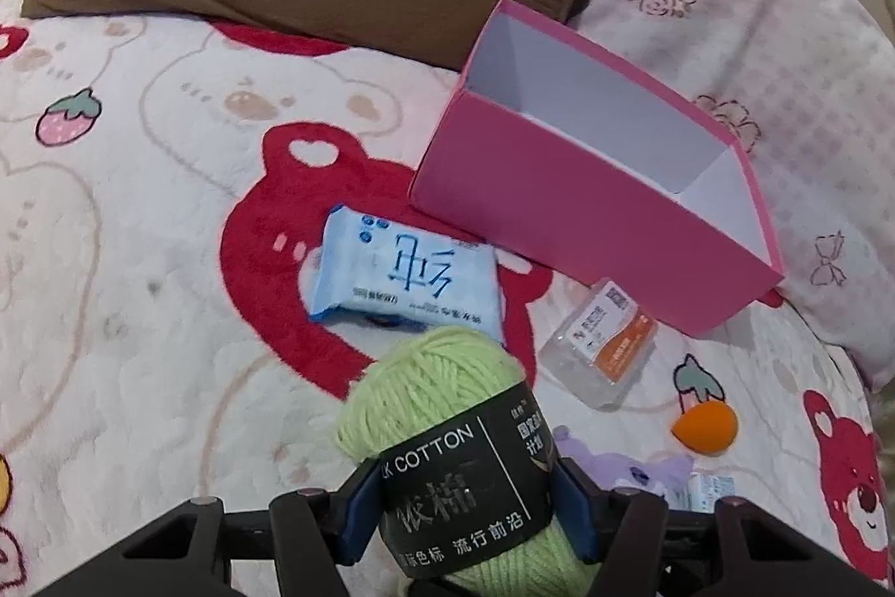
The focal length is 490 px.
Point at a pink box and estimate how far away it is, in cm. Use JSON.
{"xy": [559, 153], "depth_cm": 28.3}
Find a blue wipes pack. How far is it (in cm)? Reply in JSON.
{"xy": [385, 269], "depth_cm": 29.0}
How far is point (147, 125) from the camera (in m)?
0.29
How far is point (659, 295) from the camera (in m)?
0.38
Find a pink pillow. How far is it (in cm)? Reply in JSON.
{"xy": [829, 167], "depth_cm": 43.0}
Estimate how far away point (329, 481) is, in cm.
23.1
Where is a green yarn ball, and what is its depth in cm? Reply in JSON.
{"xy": [435, 375], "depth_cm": 15.1}
